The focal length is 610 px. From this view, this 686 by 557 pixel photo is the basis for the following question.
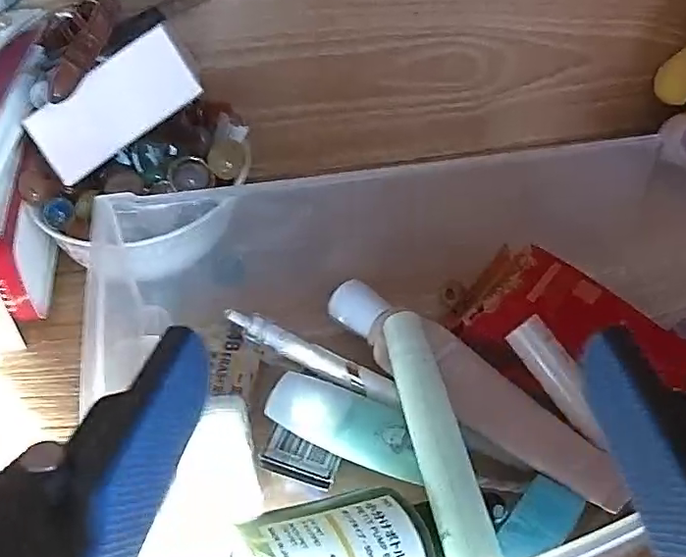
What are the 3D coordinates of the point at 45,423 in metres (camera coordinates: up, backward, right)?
(-0.065, -0.230, -0.126)

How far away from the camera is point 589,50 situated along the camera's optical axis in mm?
341

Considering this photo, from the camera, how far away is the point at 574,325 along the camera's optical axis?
0.233 m

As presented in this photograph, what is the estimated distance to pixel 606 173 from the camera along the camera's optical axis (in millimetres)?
255

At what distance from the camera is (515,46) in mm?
329

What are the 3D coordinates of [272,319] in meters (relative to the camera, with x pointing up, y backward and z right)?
(-0.018, -0.262, -0.031)

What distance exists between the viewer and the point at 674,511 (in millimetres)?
70

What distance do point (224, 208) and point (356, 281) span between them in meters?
0.070

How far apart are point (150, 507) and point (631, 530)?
0.363ft

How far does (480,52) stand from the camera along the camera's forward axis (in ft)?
1.070

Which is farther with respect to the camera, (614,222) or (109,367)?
(614,222)

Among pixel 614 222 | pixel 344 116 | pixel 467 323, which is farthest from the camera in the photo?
pixel 344 116

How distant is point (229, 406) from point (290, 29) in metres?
0.197

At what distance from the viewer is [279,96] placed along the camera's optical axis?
31.8 cm

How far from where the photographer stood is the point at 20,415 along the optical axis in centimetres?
23.1

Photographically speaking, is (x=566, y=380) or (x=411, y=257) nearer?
(x=566, y=380)

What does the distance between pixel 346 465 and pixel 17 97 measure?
196 mm

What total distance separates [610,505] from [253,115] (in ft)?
0.854

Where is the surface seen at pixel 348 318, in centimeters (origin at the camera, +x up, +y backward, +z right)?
(-1.7, -25.2, 0.2)

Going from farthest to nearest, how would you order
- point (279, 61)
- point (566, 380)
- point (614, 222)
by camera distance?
point (279, 61), point (614, 222), point (566, 380)

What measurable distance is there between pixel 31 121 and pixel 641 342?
26.6cm

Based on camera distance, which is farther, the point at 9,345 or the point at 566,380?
the point at 9,345

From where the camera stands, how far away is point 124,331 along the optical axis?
7.99 inches
